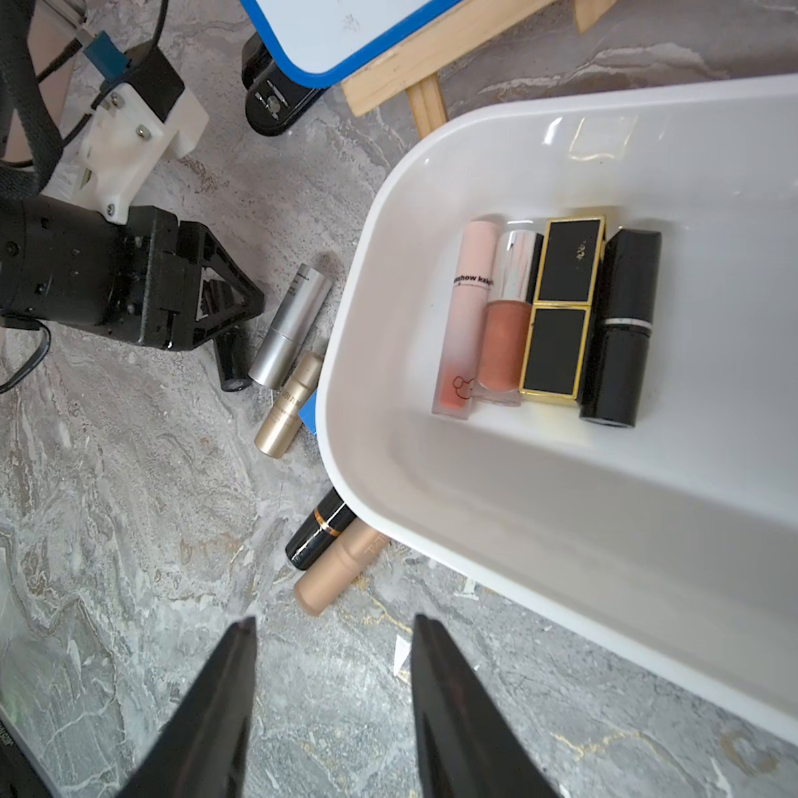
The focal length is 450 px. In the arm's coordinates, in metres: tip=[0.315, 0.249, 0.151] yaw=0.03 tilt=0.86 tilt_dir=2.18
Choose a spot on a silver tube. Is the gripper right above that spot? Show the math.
Silver tube: pixel (292, 323)
Spot straight below the gripper: (362, 651)
Offset right in the image ≈ -0.113 m
Offset up in the image ≈ 0.129 m
Image right, in the arm's axes = (cos(yaw), sin(yaw)) = (cos(0.03), sin(0.03)) = (1.000, 0.030)
Image up, in the arm's axes = (-sin(yaw), cos(yaw)) = (-0.030, 1.000)
Move = offset right × image right + offset up × image up = -0.113 × (1.000, 0.030) + 0.129 × (-0.030, 1.000) = (-0.117, 0.126) m
Goal = tip + move = (0.315, 0.249) + (-0.117, 0.126) = (0.198, 0.375) m
Length of the move = √((-0.117)² + 0.126²) = 0.172 m
Lined up (within 0.02 m)? 0.172 ≥ 0.02, so no
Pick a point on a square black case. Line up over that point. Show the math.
Square black case: pixel (561, 293)
Spot straight below the gripper: (362, 651)
Offset right in the image ≈ 0.036 m
Offset up in the image ≈ 0.111 m
Image right, in the arm's axes = (cos(yaw), sin(yaw)) = (cos(0.03), sin(0.03)) = (1.000, 0.030)
Image up, in the arm's axes = (-sin(yaw), cos(yaw)) = (-0.030, 1.000)
Move = offset right × image right + offset up × image up = 0.036 × (1.000, 0.030) + 0.111 × (-0.030, 1.000) = (0.033, 0.112) m
Goal = tip + move = (0.315, 0.249) + (0.033, 0.112) = (0.348, 0.361) m
Length of the move = √(0.033² + 0.112²) = 0.117 m
Lined up to begin with (within 0.02 m)? 0.117 ≥ 0.02, so no
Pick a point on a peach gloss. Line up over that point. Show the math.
Peach gloss: pixel (509, 323)
Spot straight below the gripper: (362, 651)
Offset right in the image ≈ 0.013 m
Offset up in the image ≈ 0.104 m
Image right, in the arm's axes = (cos(yaw), sin(yaw)) = (cos(0.03), sin(0.03)) = (1.000, 0.030)
Image up, in the arm's axes = (-sin(yaw), cos(yaw)) = (-0.030, 1.000)
Move = offset right × image right + offset up × image up = 0.013 × (1.000, 0.030) + 0.104 × (-0.030, 1.000) = (0.010, 0.104) m
Goal = tip + move = (0.315, 0.249) + (0.010, 0.104) = (0.325, 0.353) m
Length of the move = √(0.010² + 0.104²) = 0.104 m
Lined up to begin with (within 0.02 m)? 0.104 ≥ 0.02, so no
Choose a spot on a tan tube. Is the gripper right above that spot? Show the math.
Tan tube: pixel (338, 564)
Spot straight below the gripper: (362, 651)
Offset right in the image ≈ -0.083 m
Offset up in the image ≈ -0.002 m
Image right, in the arm's axes = (cos(yaw), sin(yaw)) = (cos(0.03), sin(0.03)) = (1.000, 0.030)
Image up, in the arm's axes = (-sin(yaw), cos(yaw)) = (-0.030, 1.000)
Move = offset right × image right + offset up × image up = -0.083 × (1.000, 0.030) + (-0.002) × (-0.030, 1.000) = (-0.083, -0.004) m
Goal = tip + move = (0.315, 0.249) + (-0.083, -0.004) = (0.232, 0.245) m
Length of the move = √((-0.083)² + (-0.004)²) = 0.083 m
Lined up (within 0.02 m)? 0.083 ≥ 0.02, so no
